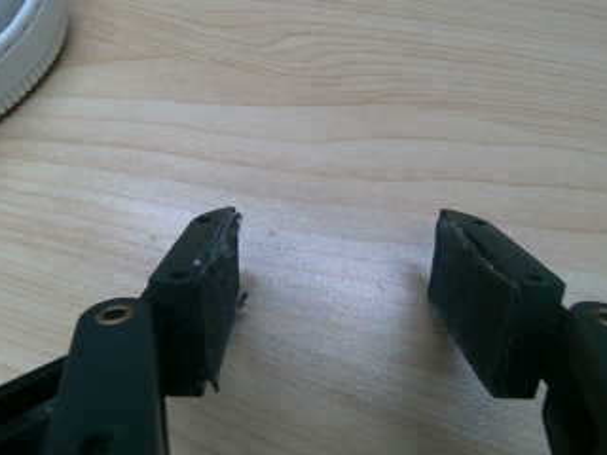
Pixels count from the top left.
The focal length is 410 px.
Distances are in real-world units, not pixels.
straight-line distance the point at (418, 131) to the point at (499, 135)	27 millimeters
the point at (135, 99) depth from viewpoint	141 millimeters
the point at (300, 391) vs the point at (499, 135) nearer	The point at (300, 391)
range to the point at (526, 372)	69 millimeters
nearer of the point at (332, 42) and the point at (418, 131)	The point at (418, 131)
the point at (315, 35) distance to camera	159 millimeters
